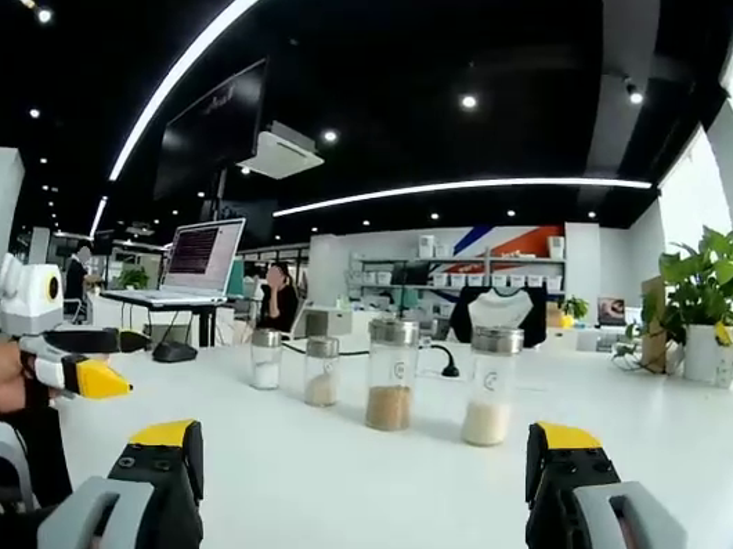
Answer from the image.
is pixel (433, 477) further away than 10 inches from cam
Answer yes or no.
No.
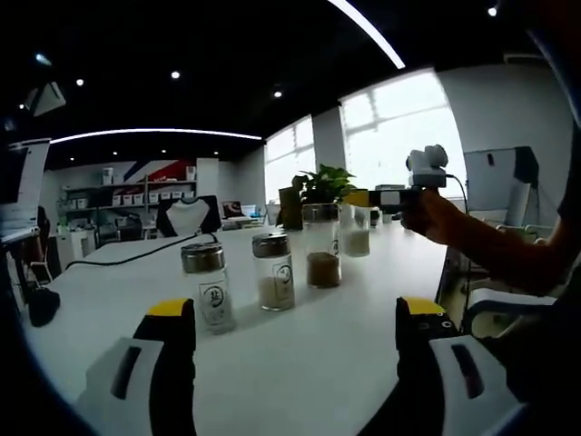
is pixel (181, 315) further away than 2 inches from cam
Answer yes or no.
Yes.
